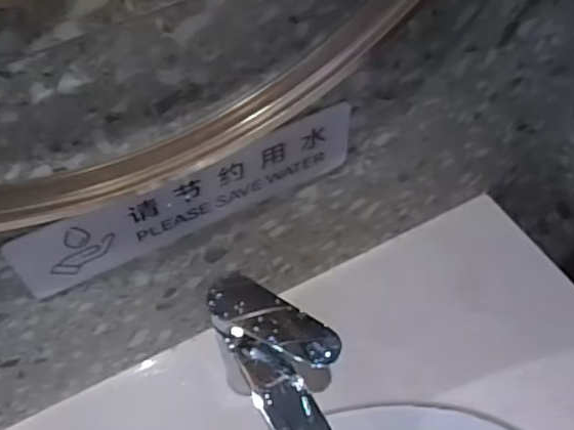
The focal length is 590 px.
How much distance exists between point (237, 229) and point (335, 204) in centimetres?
11.4

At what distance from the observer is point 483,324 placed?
64.8 cm

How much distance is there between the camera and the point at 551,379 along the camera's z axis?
61.9cm

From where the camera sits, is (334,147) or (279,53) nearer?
(279,53)

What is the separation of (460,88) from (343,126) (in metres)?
0.136

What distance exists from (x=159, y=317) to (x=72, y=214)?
0.204 meters

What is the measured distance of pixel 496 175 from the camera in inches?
29.30

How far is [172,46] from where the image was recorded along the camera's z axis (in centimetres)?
36.9

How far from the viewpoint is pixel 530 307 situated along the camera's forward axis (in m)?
0.653

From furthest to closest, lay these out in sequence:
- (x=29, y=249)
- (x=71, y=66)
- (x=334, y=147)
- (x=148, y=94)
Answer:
(x=334, y=147) → (x=29, y=249) → (x=148, y=94) → (x=71, y=66)

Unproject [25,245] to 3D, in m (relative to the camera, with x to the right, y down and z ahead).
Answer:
(-0.193, 0.022, 0.428)

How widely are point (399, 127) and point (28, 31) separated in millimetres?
353

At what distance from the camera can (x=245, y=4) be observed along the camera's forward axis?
0.373 meters

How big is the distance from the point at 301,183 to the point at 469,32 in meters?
0.193

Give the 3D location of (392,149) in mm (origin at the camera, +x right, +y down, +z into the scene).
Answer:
(102, -64, 586)

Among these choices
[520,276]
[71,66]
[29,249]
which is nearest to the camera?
[71,66]

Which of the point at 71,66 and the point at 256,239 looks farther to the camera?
the point at 256,239

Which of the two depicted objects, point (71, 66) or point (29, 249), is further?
point (29, 249)

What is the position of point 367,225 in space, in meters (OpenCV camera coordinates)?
(0.090, 0.012, 0.673)

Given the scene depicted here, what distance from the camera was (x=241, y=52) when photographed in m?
0.402

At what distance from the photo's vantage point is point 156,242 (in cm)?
50.1

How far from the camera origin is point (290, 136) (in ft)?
1.605

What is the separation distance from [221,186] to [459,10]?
0.779ft
